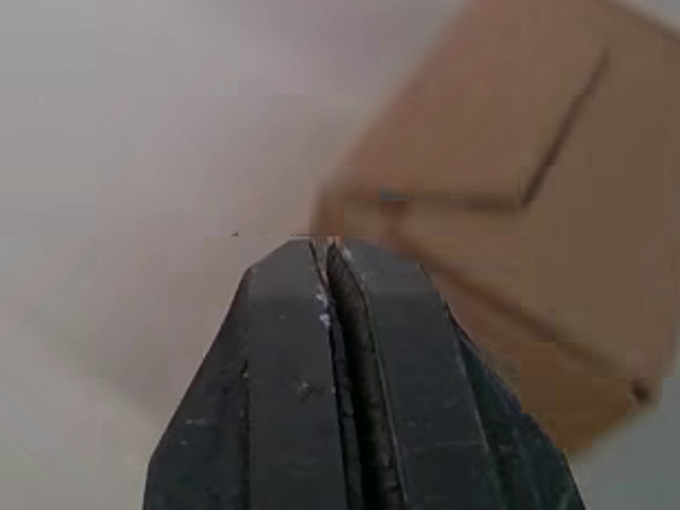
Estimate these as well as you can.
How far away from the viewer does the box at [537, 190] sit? 16.2 cm
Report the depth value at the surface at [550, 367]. 14.6 cm
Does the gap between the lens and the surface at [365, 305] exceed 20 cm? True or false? false
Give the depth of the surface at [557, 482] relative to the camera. 6.5 cm
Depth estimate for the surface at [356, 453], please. 6.5 cm
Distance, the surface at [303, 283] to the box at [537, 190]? 9.1 cm
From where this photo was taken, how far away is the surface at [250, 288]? 7.9 cm
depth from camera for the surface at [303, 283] 8.0 cm
